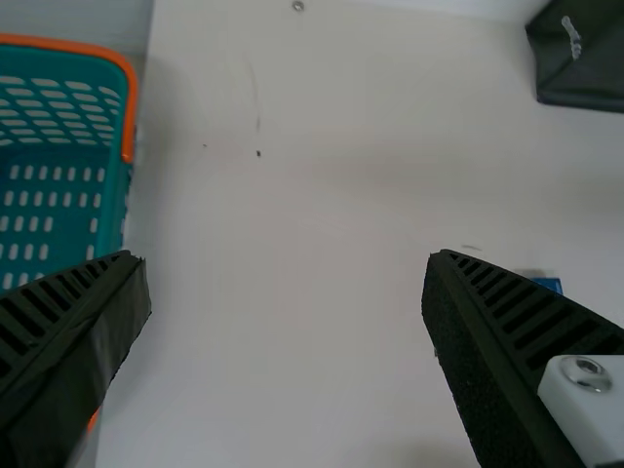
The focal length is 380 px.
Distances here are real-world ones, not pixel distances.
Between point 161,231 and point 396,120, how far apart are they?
0.292 meters

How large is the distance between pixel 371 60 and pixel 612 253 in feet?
1.214

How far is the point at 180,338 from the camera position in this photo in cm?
35.5

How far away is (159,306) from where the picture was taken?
359 mm

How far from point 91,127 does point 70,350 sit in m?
0.486

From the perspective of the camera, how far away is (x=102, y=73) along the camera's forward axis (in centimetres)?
38.0

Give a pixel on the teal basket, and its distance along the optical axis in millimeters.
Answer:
[58,185], 512 millimeters

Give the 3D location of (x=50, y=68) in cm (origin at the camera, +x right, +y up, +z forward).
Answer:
(-26.6, 16.2, 38.2)

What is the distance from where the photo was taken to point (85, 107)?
43.9 cm

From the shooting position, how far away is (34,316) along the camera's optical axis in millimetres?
80

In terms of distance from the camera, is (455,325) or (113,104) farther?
(113,104)

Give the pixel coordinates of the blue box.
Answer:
(547, 284)

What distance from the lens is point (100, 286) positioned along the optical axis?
93mm

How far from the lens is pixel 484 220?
0.434m

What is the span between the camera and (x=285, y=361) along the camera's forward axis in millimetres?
362

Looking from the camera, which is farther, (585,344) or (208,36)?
(208,36)

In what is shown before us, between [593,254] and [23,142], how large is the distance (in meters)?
0.726

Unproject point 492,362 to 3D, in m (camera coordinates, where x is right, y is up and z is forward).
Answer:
(0.035, -0.026, 0.073)

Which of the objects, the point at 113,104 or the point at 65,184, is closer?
the point at 113,104
